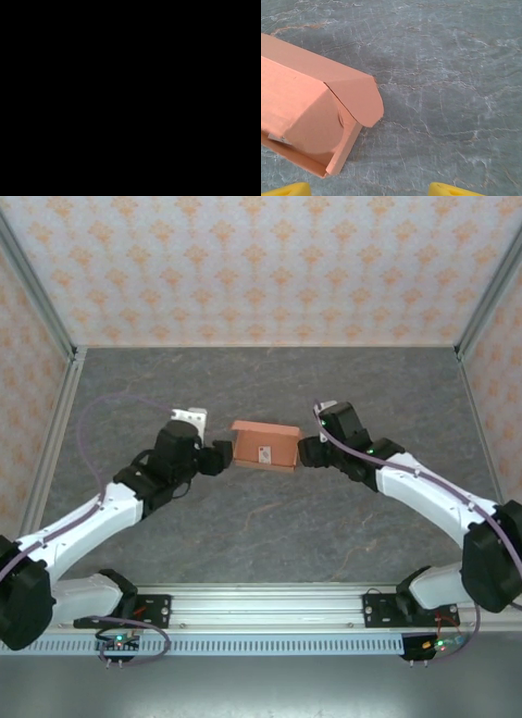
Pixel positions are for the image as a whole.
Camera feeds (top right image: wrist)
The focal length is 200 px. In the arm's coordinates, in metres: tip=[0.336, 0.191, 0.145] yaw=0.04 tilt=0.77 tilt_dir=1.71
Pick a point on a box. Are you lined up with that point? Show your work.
Box: pixel (270, 83)
Going straight down, the gripper lands at: (381, 185)
Error right in the image: about -0.052 m
Error up in the image: about 0.054 m
Image right, in the arm's axes = (cos(yaw), sin(yaw)) = (cos(0.04), sin(0.04)) = (0.999, 0.040)
Image up, in the arm's axes = (-sin(yaw), cos(yaw)) = (-0.040, 0.999)
Move = error right * image right + error up * image up = -0.052 * (0.999, 0.040) + 0.054 * (-0.040, 0.999) = (-0.054, 0.052) m
New position = tip + move = (0.336, 0.191) + (-0.054, 0.052) = (0.282, 0.243) m
Distance to move = sqrt((-0.054)^2 + 0.052^2) = 0.075 m
Lined up (within 0.02 m)? 0.075 >= 0.02, so no
